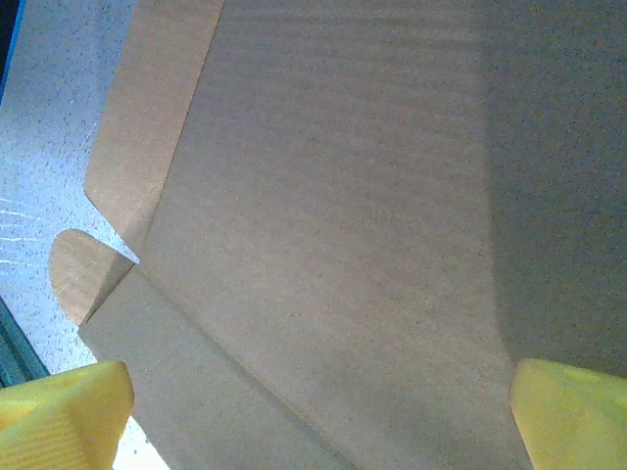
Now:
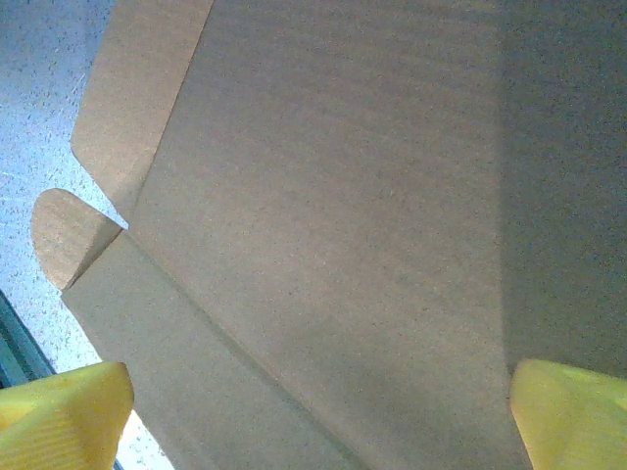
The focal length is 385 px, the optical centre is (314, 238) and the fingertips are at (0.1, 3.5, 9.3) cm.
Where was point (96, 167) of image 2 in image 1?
[108, 207]
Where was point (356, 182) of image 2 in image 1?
[346, 205]
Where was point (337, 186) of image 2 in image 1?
[329, 210]
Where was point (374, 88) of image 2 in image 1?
[358, 116]
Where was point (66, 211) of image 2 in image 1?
[81, 249]
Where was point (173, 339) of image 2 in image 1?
[184, 367]
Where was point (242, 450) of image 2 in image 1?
out of view
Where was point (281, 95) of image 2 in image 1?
[274, 128]
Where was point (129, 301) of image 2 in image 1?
[142, 332]
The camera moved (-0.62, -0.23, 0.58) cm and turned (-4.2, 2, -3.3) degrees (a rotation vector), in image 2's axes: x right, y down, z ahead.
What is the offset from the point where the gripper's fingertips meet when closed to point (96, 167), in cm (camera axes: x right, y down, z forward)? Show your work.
Same point in image 1: (108, 207)
Lens distortion: small
Without the rotation = (108, 207) rotated by (4.2, -2, 3.3) degrees = (91, 165)
Disparity in x = 91 - 96 = -5 px, too small to triangulate
Depth ≈ 23.1 cm
Right of the camera ≈ -13.3 cm
Down from the camera ≈ -4.3 cm
Offset = (right, down, depth) - fingertips = (-13.3, -4.3, 23.1) - (0.1, 3.5, 9.3) = (-13.4, -7.8, 13.8) cm
Would the fingertips close on that exact spot? no
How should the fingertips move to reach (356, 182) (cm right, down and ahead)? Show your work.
Same point in image 1: (346, 205)
Lens distortion: small
Without the rotation = (346, 205) rotated by (4.2, -2, 3.3) degrees = (335, 178)
Disparity in x = 335 - 356 = -21 px
Pixels from centre = 335 - 314 = 21 px
Depth = (focal length * move right - pixels from centre * move ahead) / disparity = (385 * (-0.62) - 21 * 0.58) / (-21) = (-238.7 - 12.18) / (-21) = -250.88 / (-21) = 11.9 cm
Right of the camera = (x - centre x) * depth / focal length = (356 - 314) * 11.9 / 385 = 1.3 cm
Down from the camera = (y - centre y) * depth / focal length = (182 - 238) * 11.9 / 385 = -1.7 cm
Offset = (right, down, depth) - fingertips = (1.3, -1.7, 11.9) - (0.1, 3.5, 9.3) = (1.2, -5.2, 2.6) cm
Would the fingertips close on that exact spot? no
